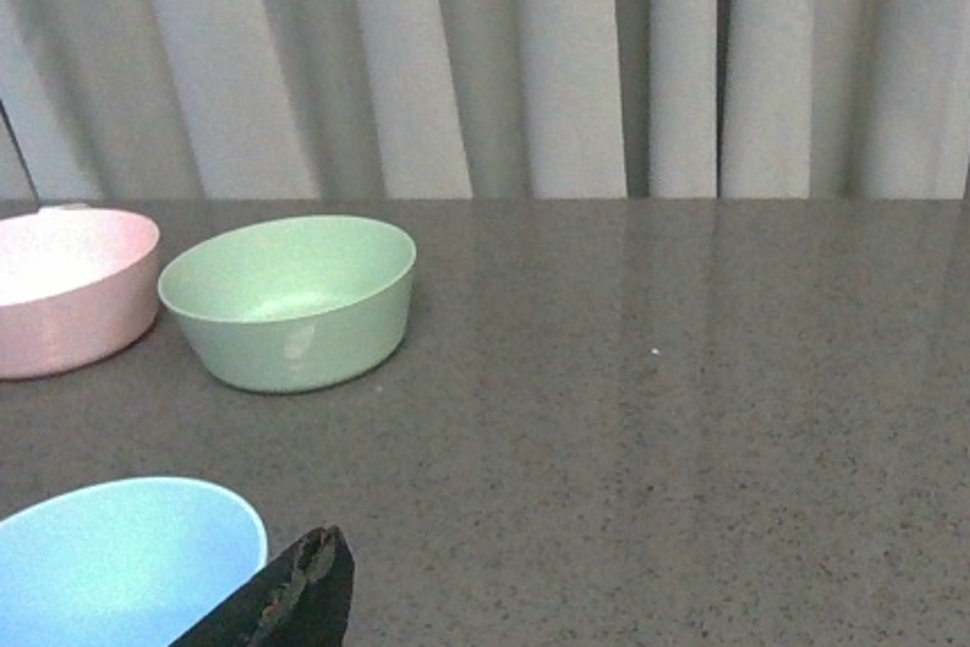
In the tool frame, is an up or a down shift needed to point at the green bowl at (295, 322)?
Down
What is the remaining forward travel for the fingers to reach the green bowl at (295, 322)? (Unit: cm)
25.9 centimeters
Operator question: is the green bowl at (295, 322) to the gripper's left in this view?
Yes
